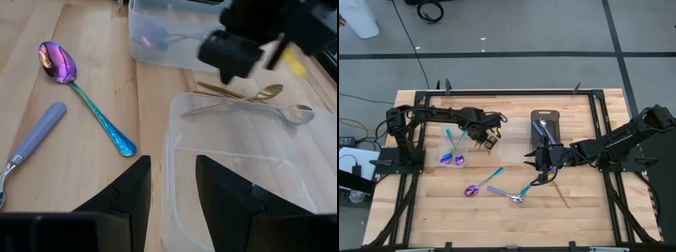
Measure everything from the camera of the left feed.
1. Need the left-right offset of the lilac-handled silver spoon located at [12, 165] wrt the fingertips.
150 mm left
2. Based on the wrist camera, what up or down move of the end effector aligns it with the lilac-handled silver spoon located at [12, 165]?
63 mm down
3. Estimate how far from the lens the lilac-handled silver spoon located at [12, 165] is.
about 229 mm
